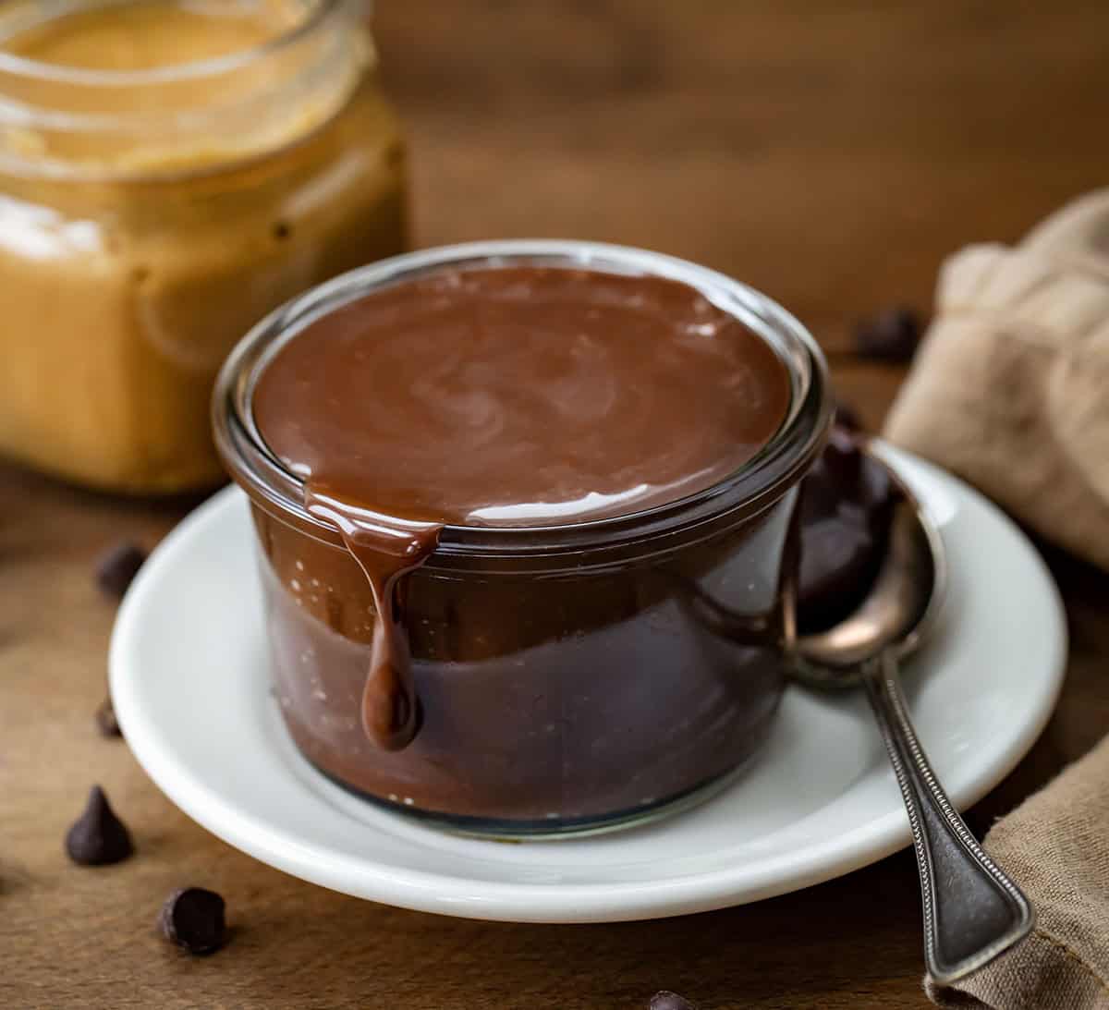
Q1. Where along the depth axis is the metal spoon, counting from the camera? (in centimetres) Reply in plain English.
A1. Maybe 32.3 cm.

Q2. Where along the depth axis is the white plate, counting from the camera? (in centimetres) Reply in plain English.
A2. Maybe 33.5 cm.

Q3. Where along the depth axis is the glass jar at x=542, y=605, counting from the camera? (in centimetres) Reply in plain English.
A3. Maybe 32.4 cm.

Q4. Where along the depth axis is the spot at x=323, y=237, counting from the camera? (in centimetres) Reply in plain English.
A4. Maybe 44.2 cm.

